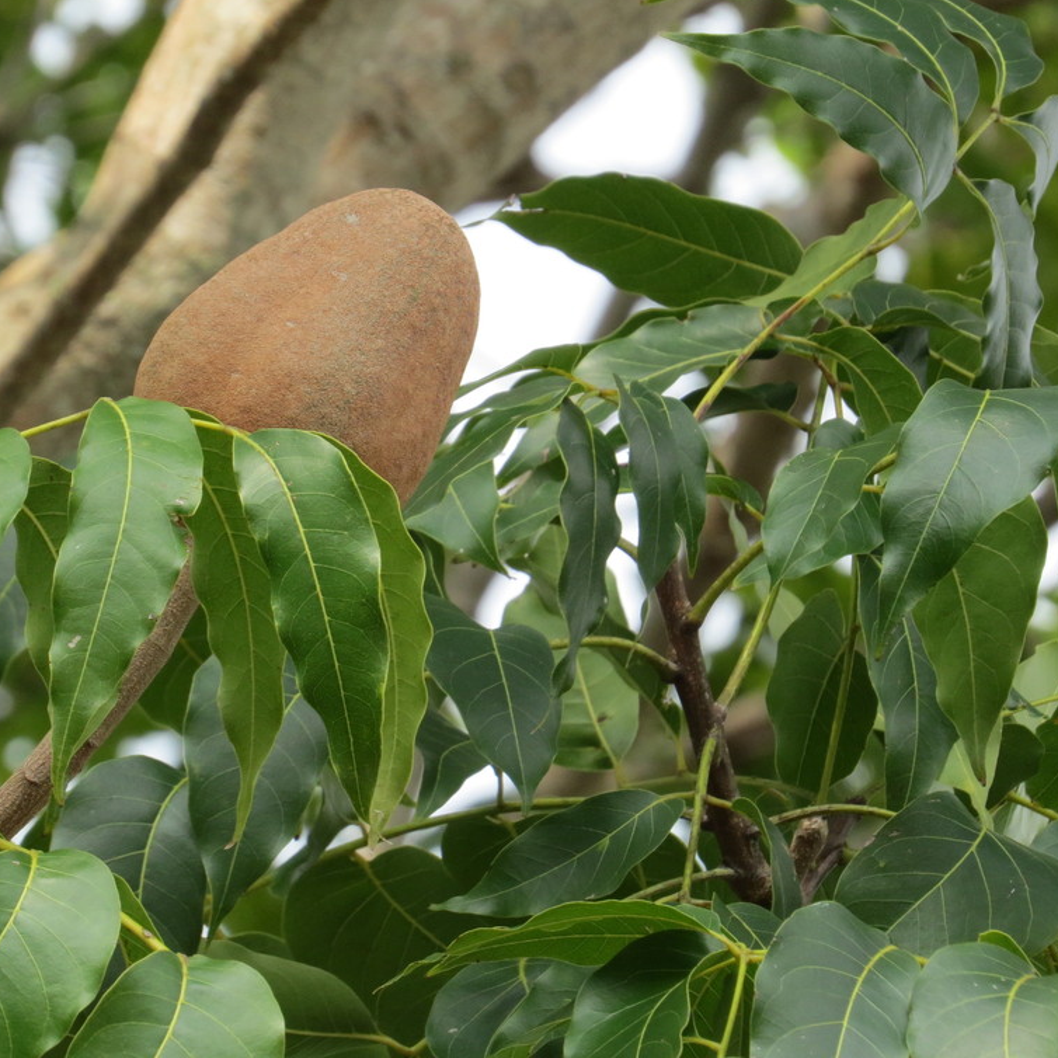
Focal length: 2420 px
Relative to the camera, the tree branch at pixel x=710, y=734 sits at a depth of seventy-two centimetres.
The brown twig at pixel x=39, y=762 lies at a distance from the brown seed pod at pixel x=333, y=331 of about thirteen centimetres.
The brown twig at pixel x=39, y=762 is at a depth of sixty-three centimetres.
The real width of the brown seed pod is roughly eight centimetres.
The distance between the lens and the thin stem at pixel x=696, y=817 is sixty-seven centimetres.
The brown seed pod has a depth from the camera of sixty-three centimetres.
